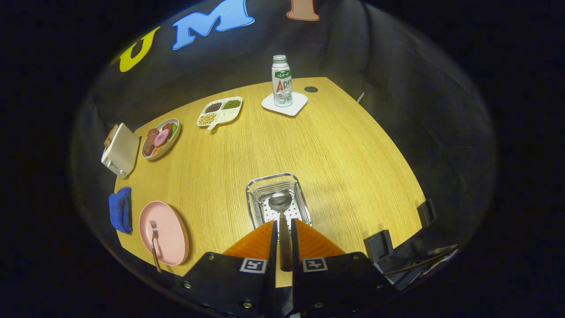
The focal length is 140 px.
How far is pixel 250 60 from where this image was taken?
1.422 feet

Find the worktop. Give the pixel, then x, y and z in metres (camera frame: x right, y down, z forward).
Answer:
(335,150), at (0.126, -0.035, 0.351)

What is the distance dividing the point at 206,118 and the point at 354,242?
0.594 meters

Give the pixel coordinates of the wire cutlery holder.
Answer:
(257,207)

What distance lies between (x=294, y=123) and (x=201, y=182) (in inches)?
12.40

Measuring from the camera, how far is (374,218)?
0.248 meters

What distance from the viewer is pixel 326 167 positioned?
12.77 inches

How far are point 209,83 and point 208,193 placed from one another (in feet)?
1.818

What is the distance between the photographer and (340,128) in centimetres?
39.2

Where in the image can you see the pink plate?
(170,229)

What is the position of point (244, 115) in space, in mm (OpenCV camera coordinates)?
(-139, -177, 434)

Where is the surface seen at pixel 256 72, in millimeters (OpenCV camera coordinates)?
(-136, -463, 503)

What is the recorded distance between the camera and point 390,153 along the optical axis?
1.122 feet

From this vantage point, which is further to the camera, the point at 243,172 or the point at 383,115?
the point at 383,115

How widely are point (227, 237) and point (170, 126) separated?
1.656ft

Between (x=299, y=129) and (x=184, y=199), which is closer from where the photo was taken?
(x=184, y=199)

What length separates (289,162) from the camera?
334 millimetres

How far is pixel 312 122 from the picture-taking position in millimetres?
405

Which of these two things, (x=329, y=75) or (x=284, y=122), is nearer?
(x=284, y=122)

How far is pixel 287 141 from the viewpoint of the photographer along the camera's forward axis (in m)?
0.367
